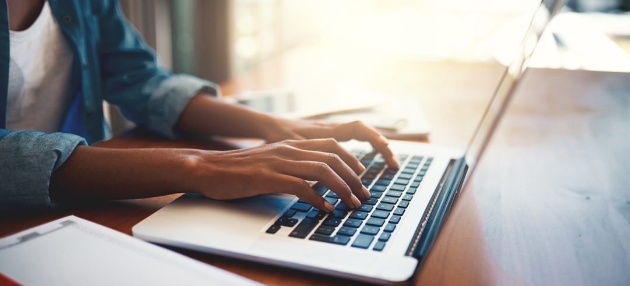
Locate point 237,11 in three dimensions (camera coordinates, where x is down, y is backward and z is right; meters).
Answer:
(-0.76, -2.92, -0.45)

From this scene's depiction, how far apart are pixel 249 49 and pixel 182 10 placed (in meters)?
0.60

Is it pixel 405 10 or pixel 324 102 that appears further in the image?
pixel 405 10

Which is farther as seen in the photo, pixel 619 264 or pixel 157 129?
pixel 157 129

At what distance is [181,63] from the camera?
2801 mm

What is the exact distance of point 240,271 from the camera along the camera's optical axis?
48cm

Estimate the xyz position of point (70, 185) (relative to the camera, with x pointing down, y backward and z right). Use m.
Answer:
(0.05, -0.61, -0.30)

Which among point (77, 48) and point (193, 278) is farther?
point (77, 48)

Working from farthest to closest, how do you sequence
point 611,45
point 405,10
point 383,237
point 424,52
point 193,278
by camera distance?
point 405,10 → point 424,52 → point 611,45 → point 383,237 → point 193,278

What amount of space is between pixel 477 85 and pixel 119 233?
3.73 ft

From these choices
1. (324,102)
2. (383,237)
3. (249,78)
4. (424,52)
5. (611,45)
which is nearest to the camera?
(383,237)

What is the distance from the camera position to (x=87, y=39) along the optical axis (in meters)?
0.99

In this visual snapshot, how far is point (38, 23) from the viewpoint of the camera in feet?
2.95

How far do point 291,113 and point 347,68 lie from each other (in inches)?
23.1

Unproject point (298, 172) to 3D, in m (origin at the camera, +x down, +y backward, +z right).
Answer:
(0.04, -0.61, -0.02)

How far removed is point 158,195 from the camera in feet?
2.08

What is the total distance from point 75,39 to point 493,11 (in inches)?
109

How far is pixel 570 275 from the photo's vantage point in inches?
19.5

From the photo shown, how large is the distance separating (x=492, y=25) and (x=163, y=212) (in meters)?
2.86

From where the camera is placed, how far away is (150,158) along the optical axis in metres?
0.63

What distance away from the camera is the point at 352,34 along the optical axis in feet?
11.2

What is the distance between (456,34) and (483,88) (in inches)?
74.2

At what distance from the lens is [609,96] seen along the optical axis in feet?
4.17
